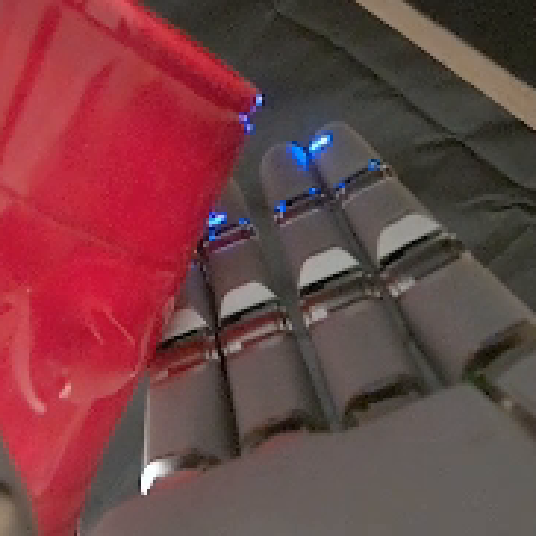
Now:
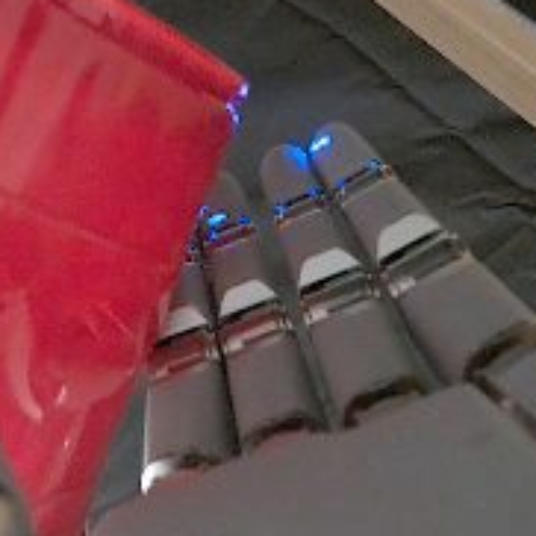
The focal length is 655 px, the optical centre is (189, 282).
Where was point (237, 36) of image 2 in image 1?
[236, 52]
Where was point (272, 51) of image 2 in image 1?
[270, 65]
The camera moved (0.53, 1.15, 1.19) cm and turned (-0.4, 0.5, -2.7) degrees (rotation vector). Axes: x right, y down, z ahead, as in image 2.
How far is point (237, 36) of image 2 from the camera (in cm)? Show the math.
Match in image 1: (236, 52)
Lens distortion: small, but non-square pixels can throw off triangulation
Depth ≈ 86.5 cm
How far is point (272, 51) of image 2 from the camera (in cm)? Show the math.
Match in image 1: (270, 65)
Lens distortion: small, but non-square pixels can throw off triangulation
Depth ≈ 83.7 cm
